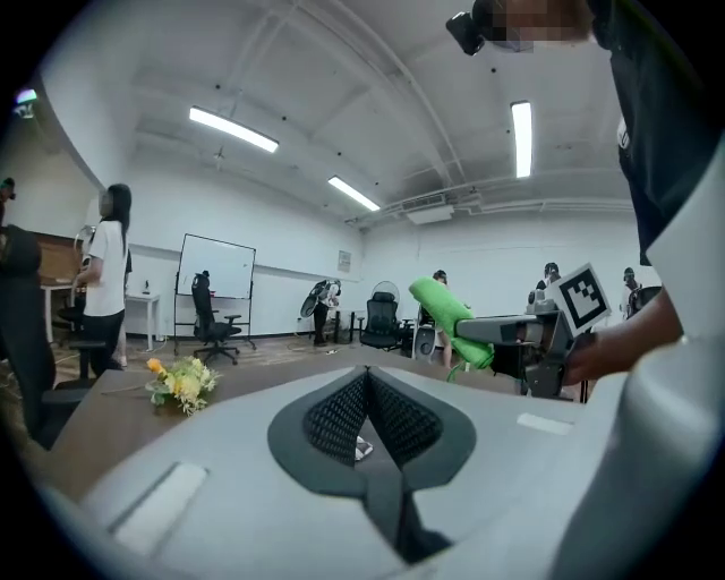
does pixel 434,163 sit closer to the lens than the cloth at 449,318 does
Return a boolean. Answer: false
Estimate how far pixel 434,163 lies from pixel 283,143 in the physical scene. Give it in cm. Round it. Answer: ~244 cm
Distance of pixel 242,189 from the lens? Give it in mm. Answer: ~2562 mm
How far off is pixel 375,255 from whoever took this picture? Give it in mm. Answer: ~4636 mm
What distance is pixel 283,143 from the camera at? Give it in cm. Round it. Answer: ~206 cm
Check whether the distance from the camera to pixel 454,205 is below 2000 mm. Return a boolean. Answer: false
